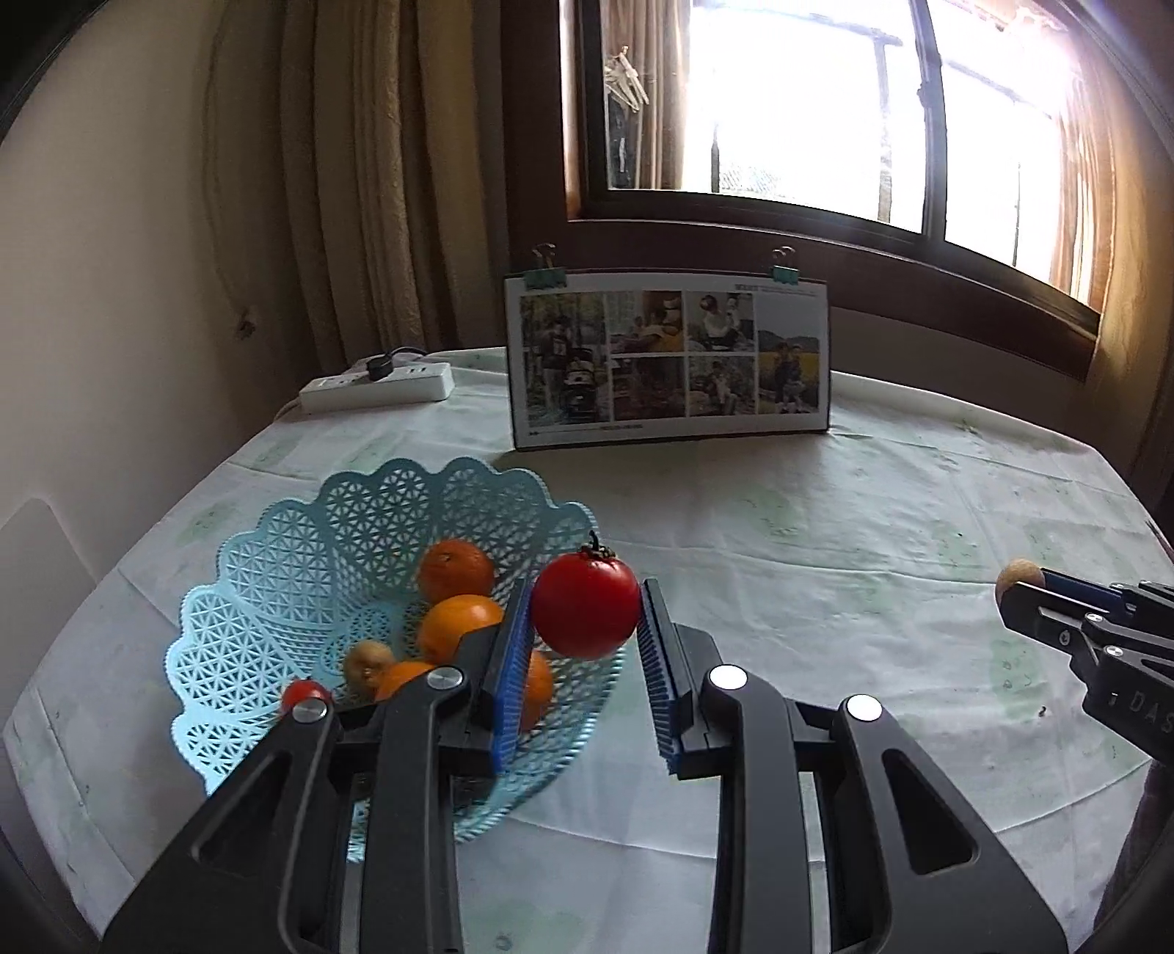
If the fingers spread to 7 cm, is the red tomato at pixel (585, 606) too wide for them? Answer in JSON. -> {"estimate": false}
Where the clipped photo board at pixel (672, 368) is the reference, is the small brown fruit at pixel (367, 657) right or left of it in the photo? Answer in JSON. -> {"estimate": "left"}
Left or right: which way does the light blue lattice basket at pixel (294, 558) travel to reach the clipped photo board at pixel (672, 368) in this shot? Answer in JSON. -> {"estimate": "right"}
Which horizontal direction does the small brown fruit at pixel (367, 657) take toward the red tomato at pixel (585, 606) in this image, right or left? Answer in JSON. -> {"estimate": "right"}
Compared with the clipped photo board at pixel (672, 368), is the red tomato at pixel (585, 606) down or up in the picture? Answer in JSON. -> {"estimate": "down"}
